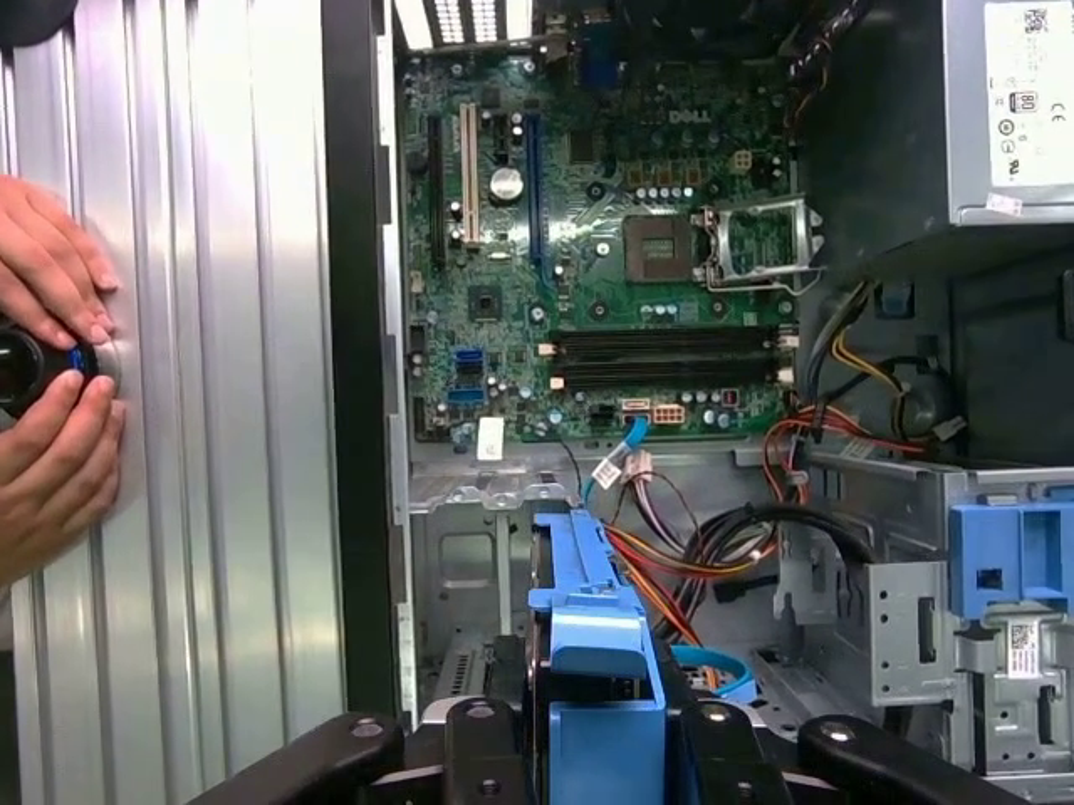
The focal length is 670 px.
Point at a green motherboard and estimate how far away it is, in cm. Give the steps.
Location: (564, 314)
Opposite edges: (597, 91), (602, 436)
Size in the image = √((602 − 597)² + (436 − 91)²) = 345 px
Actual size ≈ 22.0 cm
Depth = focal length × actual size / size in the image = 670 × 22.0 / 345 = 42.7 cm
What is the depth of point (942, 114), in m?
0.28
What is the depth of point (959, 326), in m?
0.43
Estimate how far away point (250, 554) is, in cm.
44.0
